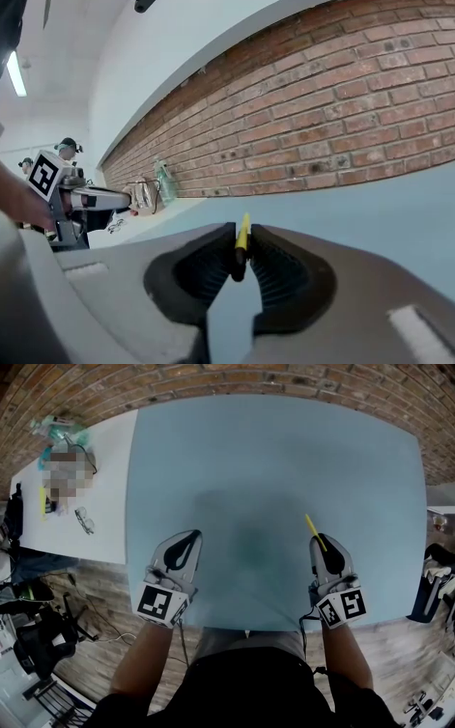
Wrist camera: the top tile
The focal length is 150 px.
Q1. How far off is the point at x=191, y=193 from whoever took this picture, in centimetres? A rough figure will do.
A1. 92 cm.

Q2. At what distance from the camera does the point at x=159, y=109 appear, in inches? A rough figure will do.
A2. 35 in.

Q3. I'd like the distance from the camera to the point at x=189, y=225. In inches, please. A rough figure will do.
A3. 21 in.

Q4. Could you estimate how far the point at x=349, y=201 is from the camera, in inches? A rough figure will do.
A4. 13 in.

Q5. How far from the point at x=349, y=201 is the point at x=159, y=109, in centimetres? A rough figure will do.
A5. 114 cm.

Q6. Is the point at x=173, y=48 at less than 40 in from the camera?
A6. Yep.

